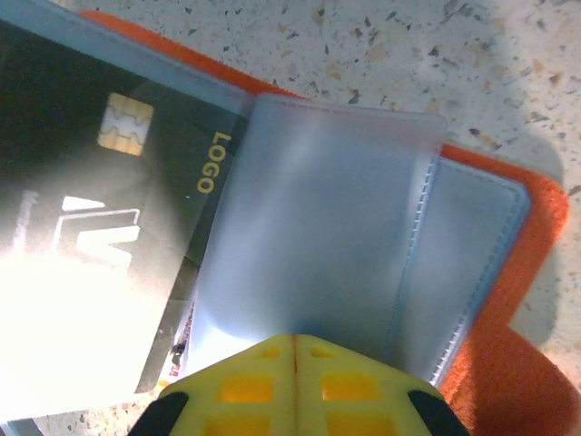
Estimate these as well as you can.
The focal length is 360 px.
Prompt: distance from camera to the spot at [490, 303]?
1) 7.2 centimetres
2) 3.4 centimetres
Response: 1

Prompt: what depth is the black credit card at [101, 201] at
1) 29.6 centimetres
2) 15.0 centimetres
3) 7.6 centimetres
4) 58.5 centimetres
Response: 3

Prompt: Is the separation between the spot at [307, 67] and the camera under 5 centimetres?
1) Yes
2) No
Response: 2

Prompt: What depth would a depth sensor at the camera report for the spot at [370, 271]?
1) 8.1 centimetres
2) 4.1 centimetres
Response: 1

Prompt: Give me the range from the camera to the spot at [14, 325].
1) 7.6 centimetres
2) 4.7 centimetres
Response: 1

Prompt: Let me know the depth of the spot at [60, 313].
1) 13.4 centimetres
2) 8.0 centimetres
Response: 2

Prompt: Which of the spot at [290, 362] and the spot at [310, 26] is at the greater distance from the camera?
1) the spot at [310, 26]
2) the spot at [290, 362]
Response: 1

